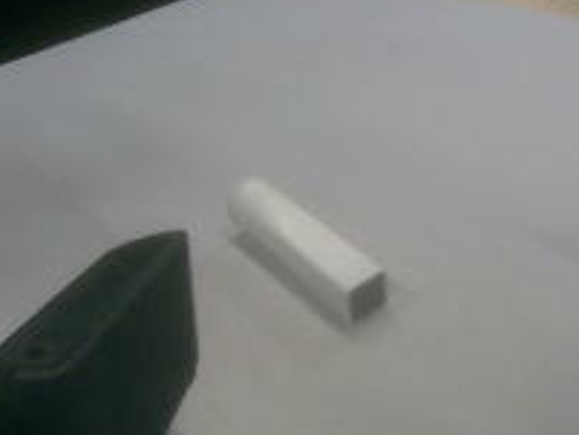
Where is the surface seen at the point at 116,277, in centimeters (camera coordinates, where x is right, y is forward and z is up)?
(-2.1, 8.1, -0.8)

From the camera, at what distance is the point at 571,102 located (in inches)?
14.01

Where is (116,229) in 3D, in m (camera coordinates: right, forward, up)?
(-0.084, 0.325, -0.006)

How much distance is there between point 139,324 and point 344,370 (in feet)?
0.529

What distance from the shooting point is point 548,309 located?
0.233 metres

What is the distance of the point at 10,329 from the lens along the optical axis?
278mm

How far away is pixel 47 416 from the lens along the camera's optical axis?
64 mm

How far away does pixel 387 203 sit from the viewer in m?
0.306

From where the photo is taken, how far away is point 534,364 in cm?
21.4

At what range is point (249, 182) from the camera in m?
0.293

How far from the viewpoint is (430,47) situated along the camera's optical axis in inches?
17.61

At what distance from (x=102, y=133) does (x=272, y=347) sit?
0.740 ft

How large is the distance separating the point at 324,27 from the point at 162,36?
0.135 m

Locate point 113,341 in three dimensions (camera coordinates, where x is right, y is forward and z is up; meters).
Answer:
(-0.019, 0.072, -0.014)

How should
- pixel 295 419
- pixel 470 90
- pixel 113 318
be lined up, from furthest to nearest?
pixel 470 90 → pixel 295 419 → pixel 113 318

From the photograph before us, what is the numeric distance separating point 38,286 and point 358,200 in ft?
0.498

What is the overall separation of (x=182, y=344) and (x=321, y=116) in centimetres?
30.9

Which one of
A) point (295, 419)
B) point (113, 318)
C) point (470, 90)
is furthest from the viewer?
point (470, 90)

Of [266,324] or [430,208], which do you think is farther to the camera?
[430,208]

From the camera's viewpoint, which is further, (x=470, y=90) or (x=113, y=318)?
(x=470, y=90)

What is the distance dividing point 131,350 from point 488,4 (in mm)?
498

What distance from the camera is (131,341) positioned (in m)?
0.076
